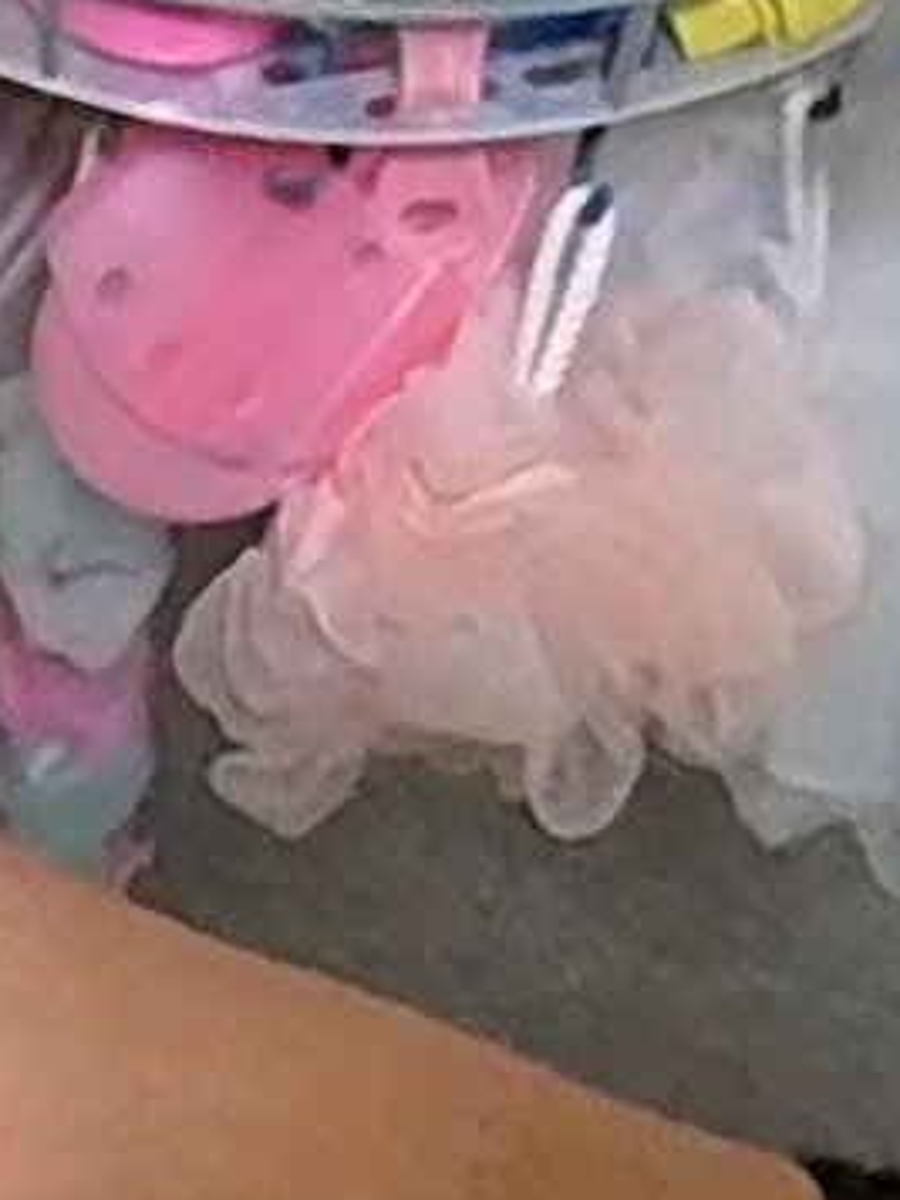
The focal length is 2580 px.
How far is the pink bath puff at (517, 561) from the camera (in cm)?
61.6
